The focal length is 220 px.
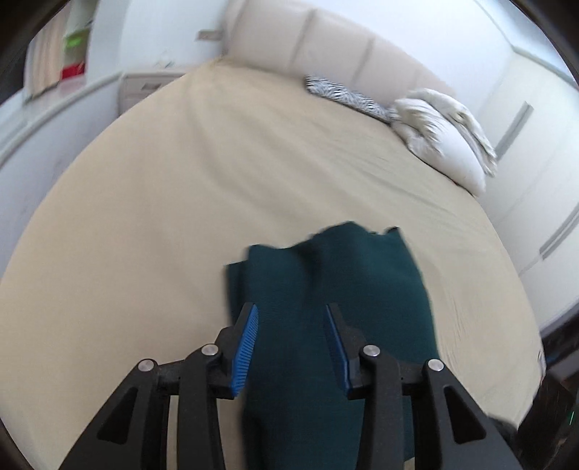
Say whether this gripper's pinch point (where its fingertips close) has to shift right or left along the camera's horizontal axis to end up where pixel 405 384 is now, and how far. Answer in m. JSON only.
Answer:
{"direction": "right", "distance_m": 0.043}

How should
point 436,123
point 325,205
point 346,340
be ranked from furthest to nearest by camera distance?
point 436,123
point 325,205
point 346,340

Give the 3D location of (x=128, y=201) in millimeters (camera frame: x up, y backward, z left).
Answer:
(68, -239, 214)

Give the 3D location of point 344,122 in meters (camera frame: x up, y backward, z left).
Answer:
(0.517, -0.764, -0.230)

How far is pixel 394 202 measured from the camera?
463 millimetres

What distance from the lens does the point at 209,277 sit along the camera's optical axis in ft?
0.732

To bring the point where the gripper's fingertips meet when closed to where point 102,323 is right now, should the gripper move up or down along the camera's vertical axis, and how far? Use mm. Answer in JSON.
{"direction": "down", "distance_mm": 36}

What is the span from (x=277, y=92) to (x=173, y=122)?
0.590 m

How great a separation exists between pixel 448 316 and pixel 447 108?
3.630ft

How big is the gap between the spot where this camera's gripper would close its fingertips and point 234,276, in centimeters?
11.2

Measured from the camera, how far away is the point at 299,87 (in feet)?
3.292

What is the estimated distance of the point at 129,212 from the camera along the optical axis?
231 millimetres

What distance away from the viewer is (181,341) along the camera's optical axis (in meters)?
0.178

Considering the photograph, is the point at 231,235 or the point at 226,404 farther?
the point at 231,235

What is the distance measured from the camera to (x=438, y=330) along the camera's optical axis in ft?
0.929

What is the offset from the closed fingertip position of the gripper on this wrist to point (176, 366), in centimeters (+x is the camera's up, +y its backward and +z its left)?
(-0.9, 6.2, 4.2)

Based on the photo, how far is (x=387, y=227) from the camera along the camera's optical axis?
1.264 ft

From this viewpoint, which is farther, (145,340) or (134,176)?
(134,176)

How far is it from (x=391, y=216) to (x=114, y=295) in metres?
0.477

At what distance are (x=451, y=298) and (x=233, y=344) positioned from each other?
1.409ft

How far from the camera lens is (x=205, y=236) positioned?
0.249 m

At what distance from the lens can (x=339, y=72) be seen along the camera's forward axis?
1.100 m

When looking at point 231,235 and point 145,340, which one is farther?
point 231,235

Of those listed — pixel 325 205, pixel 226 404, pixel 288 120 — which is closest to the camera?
pixel 226 404

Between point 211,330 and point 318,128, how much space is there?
635 millimetres

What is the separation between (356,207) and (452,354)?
317 millimetres

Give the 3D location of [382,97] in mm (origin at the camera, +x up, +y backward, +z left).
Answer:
(1118, -1211, -692)
